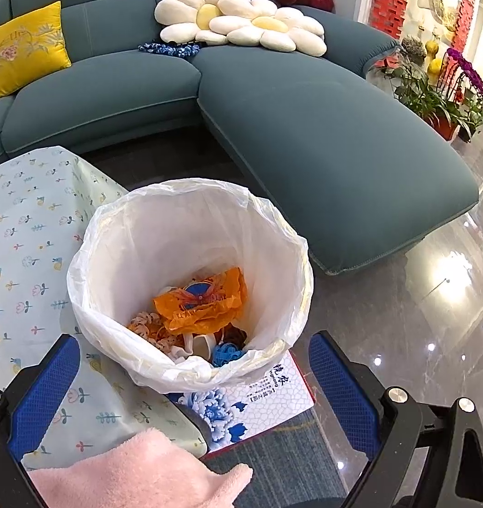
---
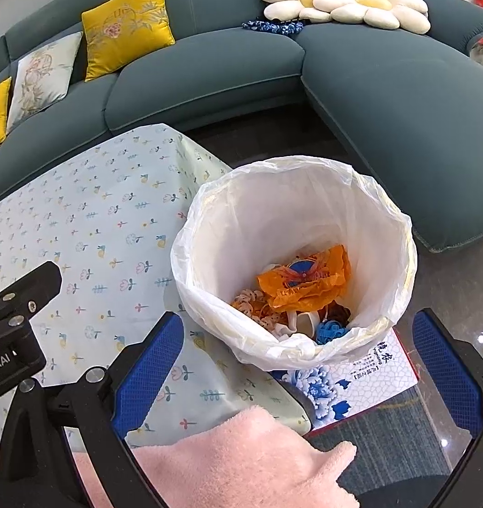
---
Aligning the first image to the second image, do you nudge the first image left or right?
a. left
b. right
b
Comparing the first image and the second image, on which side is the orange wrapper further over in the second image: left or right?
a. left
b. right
b
